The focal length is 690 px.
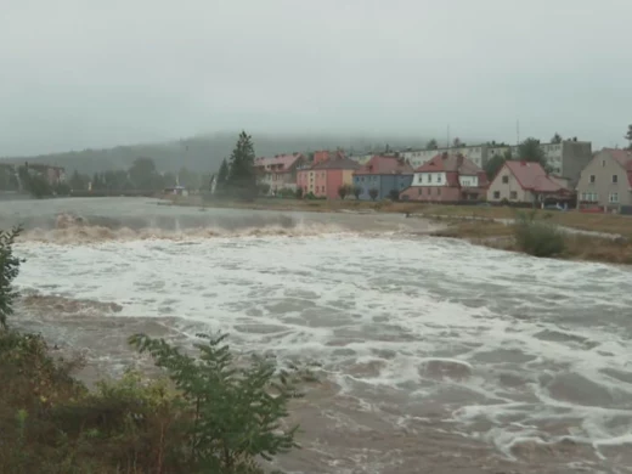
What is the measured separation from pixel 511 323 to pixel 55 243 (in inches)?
1030

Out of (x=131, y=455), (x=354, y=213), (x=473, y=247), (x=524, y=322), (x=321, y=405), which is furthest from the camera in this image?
(x=354, y=213)

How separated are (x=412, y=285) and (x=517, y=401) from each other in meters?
13.1

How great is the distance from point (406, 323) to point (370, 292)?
5.25 meters

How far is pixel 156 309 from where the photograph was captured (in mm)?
16619

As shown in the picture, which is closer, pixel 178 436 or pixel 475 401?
pixel 178 436

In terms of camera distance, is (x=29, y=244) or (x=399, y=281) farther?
(x=29, y=244)

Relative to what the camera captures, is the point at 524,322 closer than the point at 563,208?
Yes

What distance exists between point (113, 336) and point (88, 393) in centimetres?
620

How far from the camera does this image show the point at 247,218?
61.5 m

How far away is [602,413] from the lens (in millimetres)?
8782

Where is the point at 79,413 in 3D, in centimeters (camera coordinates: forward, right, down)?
(583, -198, 148)

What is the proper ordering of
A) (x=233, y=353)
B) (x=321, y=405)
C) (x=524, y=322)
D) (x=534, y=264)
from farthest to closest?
1. (x=534, y=264)
2. (x=524, y=322)
3. (x=233, y=353)
4. (x=321, y=405)

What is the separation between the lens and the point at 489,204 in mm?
79607

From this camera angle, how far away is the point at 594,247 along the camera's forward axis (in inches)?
1338

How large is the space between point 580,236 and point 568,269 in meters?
9.56

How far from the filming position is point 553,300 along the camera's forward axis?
19.4m

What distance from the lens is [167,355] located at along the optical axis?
18.3 feet

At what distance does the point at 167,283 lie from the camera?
21.6 m

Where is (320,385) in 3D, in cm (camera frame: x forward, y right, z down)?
(973, 6, 209)

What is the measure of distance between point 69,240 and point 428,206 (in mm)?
47494

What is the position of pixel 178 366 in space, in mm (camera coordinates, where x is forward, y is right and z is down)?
(5414, -1073, 1007)

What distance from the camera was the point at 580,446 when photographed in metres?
7.46
